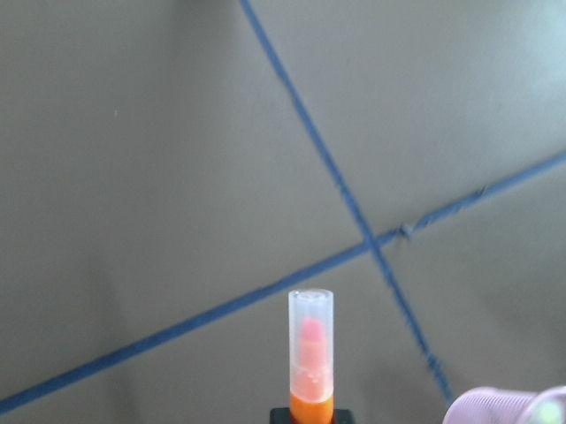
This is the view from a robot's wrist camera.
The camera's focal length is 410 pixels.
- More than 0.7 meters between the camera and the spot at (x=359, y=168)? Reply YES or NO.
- NO.
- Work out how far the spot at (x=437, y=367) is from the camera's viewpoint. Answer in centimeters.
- That's 34.8 centimeters.
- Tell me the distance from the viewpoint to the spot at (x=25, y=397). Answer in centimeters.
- About 31.1 centimeters.
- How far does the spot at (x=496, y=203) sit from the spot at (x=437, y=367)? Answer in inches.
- Close to 6.8 inches.
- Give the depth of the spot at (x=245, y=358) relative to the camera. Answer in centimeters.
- 33.6 centimeters.
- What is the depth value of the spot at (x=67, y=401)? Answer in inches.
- Depth: 12.3 inches.
